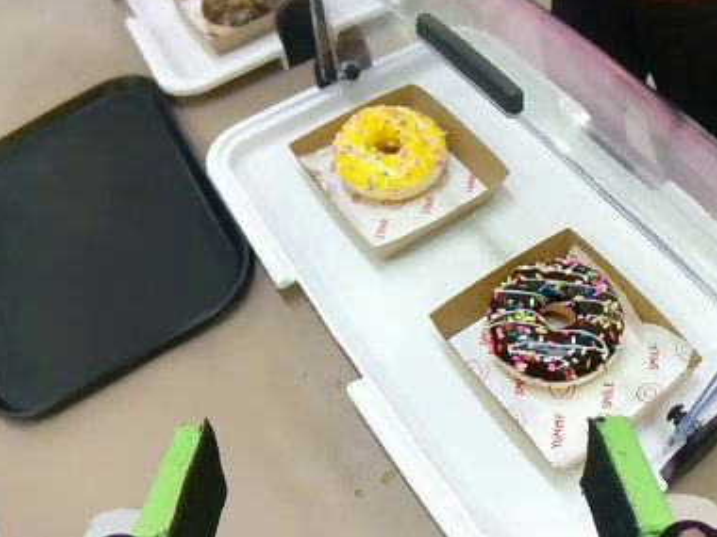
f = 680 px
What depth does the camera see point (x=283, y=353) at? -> Approx. 49 centimeters.
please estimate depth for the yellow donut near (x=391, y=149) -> Approx. 55 centimeters.
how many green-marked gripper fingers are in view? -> two
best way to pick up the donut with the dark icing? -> Grip it gently by the sides so the icing and sprinkles don't smear.
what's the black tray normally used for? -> carrying food
